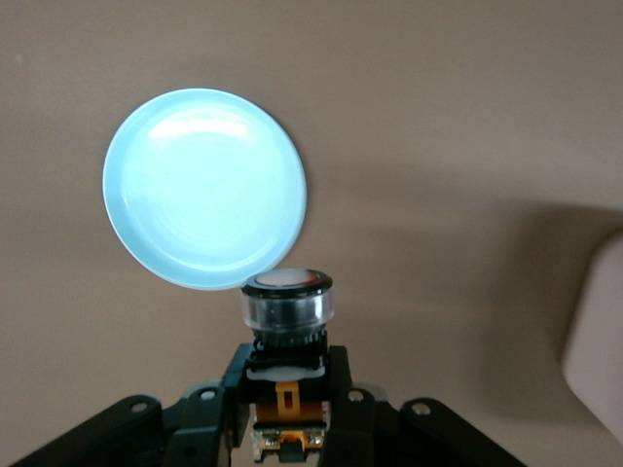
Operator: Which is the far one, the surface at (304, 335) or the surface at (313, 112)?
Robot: The surface at (313, 112) lies farther out.
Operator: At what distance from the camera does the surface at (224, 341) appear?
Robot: The camera is 40.4 cm from the surface at (224, 341).
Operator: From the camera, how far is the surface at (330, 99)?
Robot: Around 35.0 cm.
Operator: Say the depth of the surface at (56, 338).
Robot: About 39.7 cm.
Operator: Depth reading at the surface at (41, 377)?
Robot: Somewhere near 40.7 cm.
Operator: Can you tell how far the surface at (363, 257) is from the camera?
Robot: I'd say 38.7 cm.
